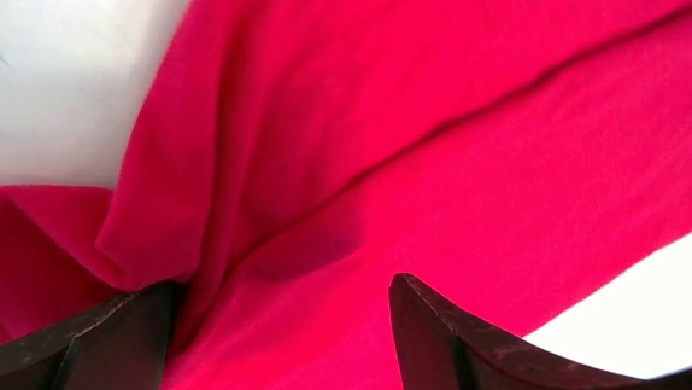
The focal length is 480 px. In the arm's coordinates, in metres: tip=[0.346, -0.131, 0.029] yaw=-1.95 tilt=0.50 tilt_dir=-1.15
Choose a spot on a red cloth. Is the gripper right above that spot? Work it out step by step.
Red cloth: at (455, 110)
Spot straight below the gripper: (272, 269)
Error right in the picture: about 0.063 m
Error up in the picture: about 0.045 m
Picture right, in the arm's axes = (cos(yaw), sin(yaw)) = (cos(-1.95), sin(-1.95)) = (-0.370, -0.929)
Picture up, in the arm's axes = (-sin(yaw), cos(yaw)) = (0.929, -0.370)
Move = error right * picture right + error up * picture up = 0.063 * (-0.370, -0.929) + 0.045 * (0.929, -0.370) = (0.018, -0.075) m
New position = tip + move = (0.346, -0.131) + (0.018, -0.075) = (0.364, -0.206) m
Distance to move = sqrt(0.018^2 + (-0.075)^2) = 0.077 m
Lined up (within 0.02 m)? 0.077 >= 0.02, so no
